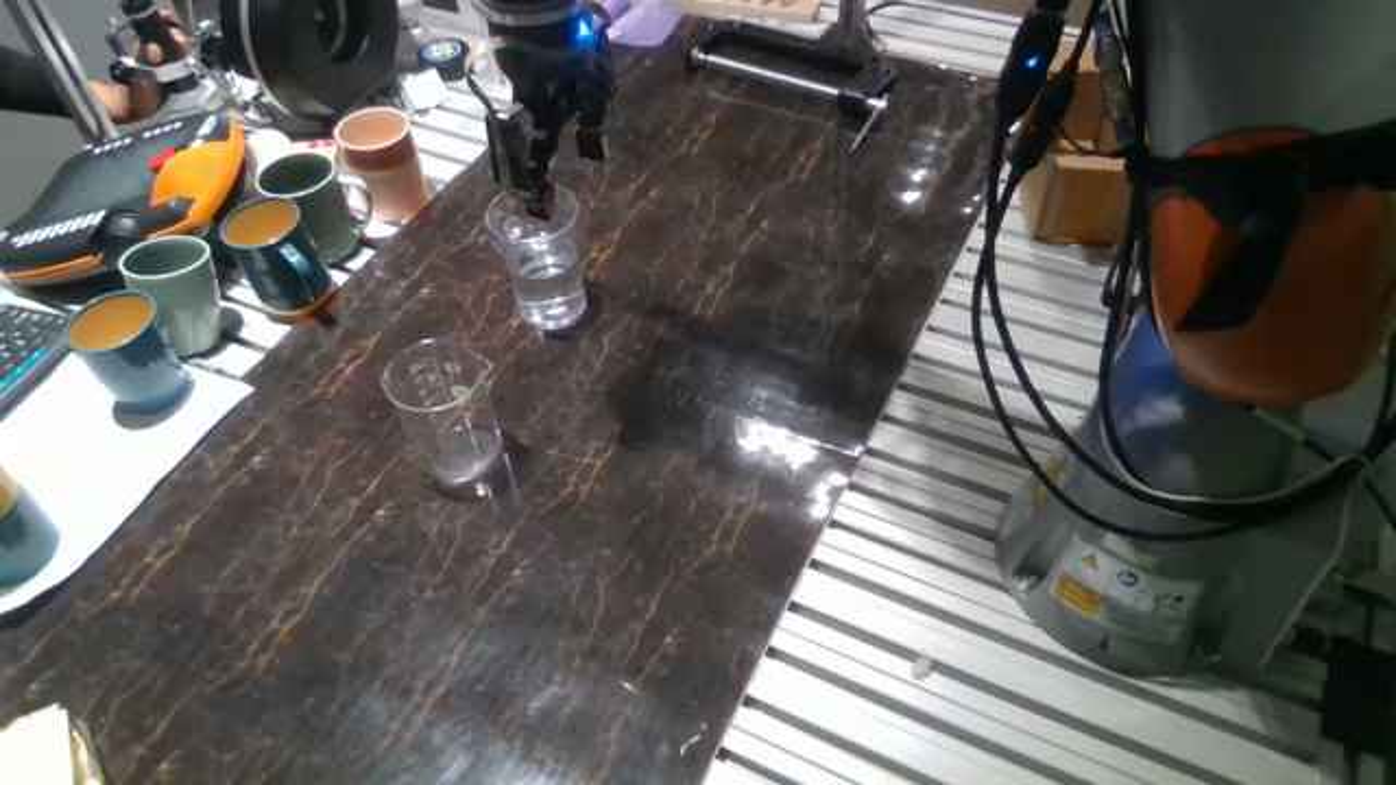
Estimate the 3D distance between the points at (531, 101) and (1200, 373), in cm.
48.5
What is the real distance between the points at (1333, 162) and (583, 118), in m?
0.556
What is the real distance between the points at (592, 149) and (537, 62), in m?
0.147
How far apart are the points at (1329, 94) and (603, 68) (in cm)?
52.7
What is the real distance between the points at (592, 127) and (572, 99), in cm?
5.8
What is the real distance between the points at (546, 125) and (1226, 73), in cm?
46.8
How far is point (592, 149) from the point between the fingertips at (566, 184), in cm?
4.4
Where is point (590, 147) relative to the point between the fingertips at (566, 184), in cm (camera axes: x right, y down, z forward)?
1.8, -3.6, 1.9
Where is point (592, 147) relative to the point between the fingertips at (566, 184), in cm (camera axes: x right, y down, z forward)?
2.0, -3.5, 1.8
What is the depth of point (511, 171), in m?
0.758
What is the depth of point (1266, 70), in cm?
44.8
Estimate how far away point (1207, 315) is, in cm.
49.7
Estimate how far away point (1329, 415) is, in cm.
49.9
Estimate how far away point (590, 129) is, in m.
0.841
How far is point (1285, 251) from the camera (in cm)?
46.7
